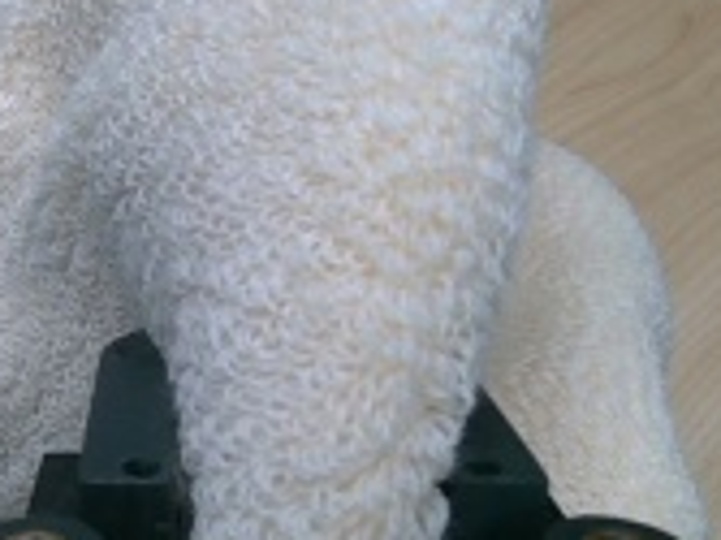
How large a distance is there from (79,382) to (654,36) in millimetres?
530

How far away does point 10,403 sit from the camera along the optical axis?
112mm

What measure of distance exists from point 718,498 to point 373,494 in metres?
0.36

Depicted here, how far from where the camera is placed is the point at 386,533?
78 millimetres

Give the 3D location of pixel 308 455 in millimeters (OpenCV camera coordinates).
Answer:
(-5, 16, 79)

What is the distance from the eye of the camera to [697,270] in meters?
0.48

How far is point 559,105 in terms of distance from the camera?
1.772 ft

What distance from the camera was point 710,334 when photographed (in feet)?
1.50

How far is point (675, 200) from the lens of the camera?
0.51m

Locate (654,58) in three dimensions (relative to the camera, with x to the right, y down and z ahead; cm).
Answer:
(15.7, -11.5, 57.0)

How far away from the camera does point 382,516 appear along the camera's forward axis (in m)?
0.08

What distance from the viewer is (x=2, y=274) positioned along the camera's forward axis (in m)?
0.11
